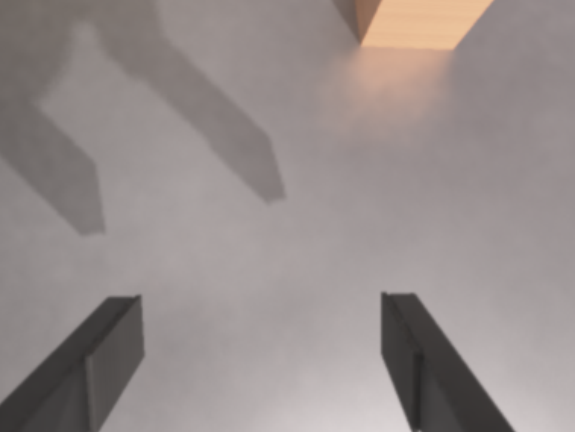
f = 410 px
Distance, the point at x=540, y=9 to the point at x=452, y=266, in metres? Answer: 0.179 metres
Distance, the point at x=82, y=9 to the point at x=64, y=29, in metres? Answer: 0.015 metres
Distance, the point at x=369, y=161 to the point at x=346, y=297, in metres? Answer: 0.067 metres
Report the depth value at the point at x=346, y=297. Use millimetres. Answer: 187 millimetres
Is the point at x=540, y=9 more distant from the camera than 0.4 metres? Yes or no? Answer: no
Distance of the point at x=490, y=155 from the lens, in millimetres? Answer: 213 millimetres
